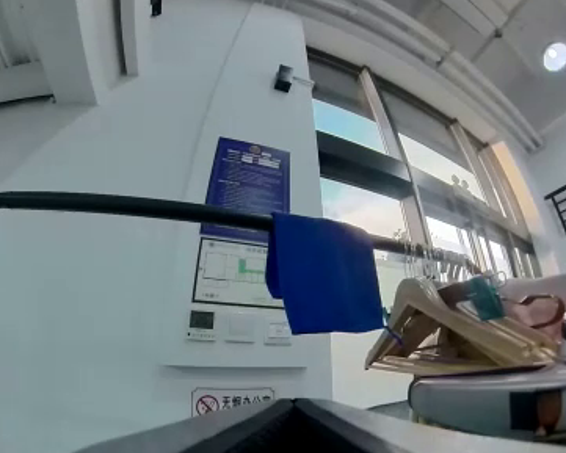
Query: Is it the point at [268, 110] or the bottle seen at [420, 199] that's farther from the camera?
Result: I can't spot any bottle.
